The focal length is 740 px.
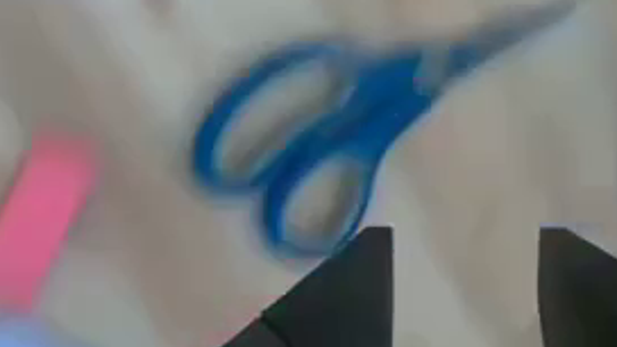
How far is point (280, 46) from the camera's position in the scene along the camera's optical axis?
0.863ft

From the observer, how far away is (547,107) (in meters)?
0.332

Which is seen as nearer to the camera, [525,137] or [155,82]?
[155,82]

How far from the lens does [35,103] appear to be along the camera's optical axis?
0.751 ft

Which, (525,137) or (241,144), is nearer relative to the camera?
(241,144)

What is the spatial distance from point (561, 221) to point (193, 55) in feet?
0.650

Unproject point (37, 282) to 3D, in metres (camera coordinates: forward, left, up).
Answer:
(0.232, 0.080, -0.032)

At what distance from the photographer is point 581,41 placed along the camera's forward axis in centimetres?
33.6

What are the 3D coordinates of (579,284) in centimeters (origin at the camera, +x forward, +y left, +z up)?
(8.5, -3.2, -1.3)

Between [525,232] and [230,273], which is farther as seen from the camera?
[525,232]

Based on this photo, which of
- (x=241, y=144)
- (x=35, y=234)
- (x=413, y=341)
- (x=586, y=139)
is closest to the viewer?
(x=35, y=234)

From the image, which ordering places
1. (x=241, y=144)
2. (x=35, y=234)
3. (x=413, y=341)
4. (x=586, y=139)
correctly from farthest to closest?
1. (x=586, y=139)
2. (x=413, y=341)
3. (x=241, y=144)
4. (x=35, y=234)

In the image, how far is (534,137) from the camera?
0.330 meters

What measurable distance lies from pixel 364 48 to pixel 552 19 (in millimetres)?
103

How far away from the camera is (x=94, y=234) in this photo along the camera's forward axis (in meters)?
0.244

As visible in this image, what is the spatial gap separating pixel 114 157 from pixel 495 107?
0.163 meters

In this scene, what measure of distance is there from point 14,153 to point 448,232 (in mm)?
172

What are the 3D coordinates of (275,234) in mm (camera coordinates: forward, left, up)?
(262, 10, -21)

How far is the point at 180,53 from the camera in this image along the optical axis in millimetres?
247

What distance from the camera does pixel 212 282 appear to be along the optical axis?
266 millimetres

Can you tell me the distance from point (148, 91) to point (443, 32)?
12.3 cm

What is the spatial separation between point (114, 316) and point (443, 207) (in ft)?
0.451

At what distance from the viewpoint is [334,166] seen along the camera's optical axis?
0.278 metres
